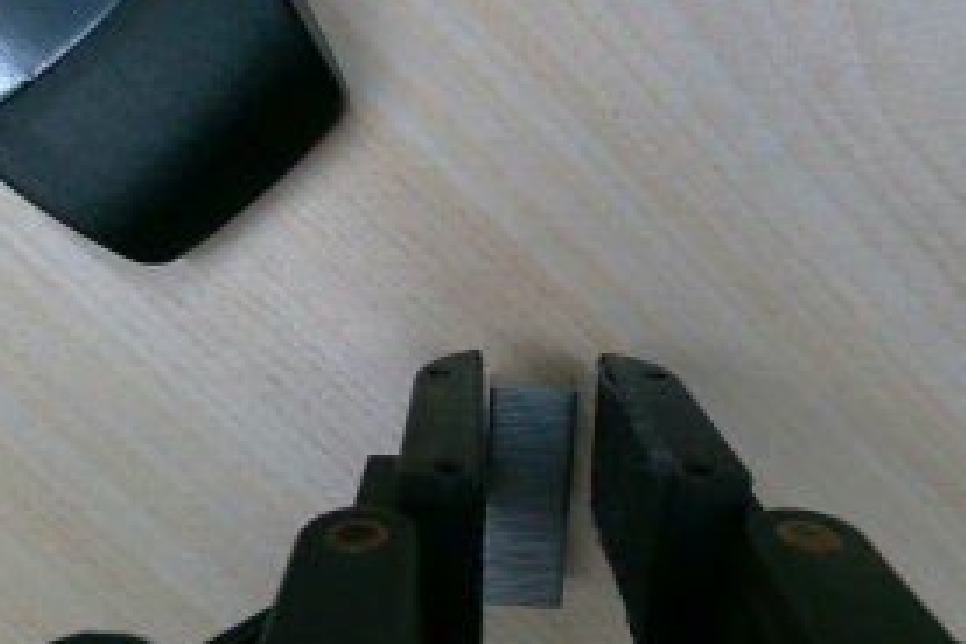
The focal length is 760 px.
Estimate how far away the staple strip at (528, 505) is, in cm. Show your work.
Real span ≈ 2.8 cm
Endpoints: (523, 603), (534, 390)
Span in the image = √((534 - 523)² + (603 - 390)²) = 213 px
Depth = focal length · real span / span in the image = 760 · 2.8 / 213 = 10.0 cm
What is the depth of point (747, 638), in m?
0.07
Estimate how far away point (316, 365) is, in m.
0.12
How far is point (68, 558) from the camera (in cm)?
12.9
